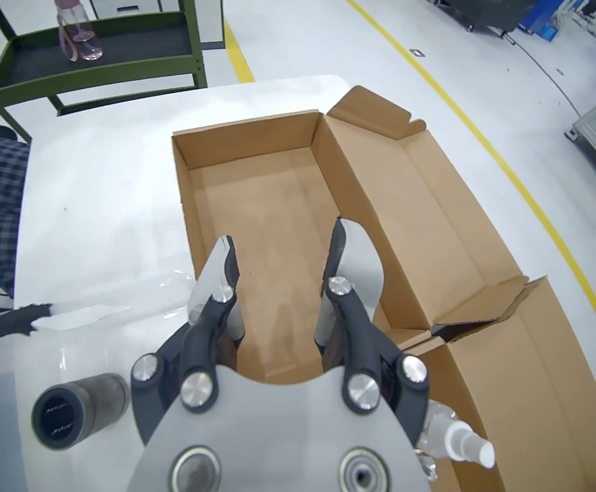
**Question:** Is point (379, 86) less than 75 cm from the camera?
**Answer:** no

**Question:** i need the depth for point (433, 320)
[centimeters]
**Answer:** 22.2 cm

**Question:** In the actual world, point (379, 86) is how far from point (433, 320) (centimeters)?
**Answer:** 180.0 cm

